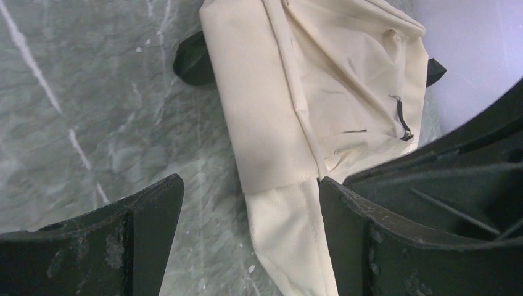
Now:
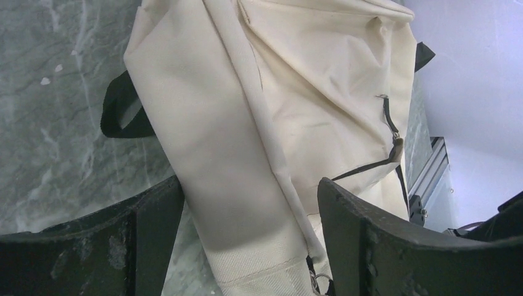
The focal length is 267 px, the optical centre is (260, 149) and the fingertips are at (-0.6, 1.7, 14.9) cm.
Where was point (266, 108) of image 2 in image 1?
[294, 66]
